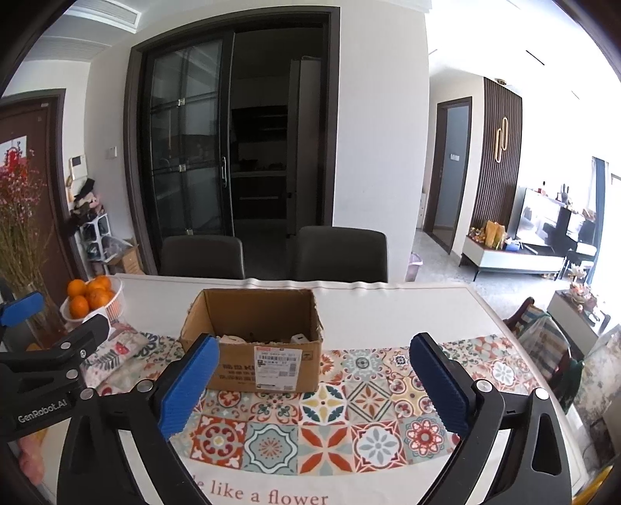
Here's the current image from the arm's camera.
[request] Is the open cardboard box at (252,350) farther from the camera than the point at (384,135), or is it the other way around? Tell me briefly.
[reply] Looks like the point at (384,135).
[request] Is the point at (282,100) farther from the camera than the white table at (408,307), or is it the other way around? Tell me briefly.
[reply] Looks like the point at (282,100).
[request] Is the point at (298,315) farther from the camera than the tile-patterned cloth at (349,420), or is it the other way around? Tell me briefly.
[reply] Looks like the point at (298,315).
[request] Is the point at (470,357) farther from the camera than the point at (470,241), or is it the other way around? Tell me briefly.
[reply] Looks like the point at (470,241).
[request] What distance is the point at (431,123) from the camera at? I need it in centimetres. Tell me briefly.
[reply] Estimated at 286.6cm.
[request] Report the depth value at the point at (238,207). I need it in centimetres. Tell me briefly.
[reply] Around 336.6cm.
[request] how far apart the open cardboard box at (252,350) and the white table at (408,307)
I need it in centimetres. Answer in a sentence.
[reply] It comes to 50.2cm.
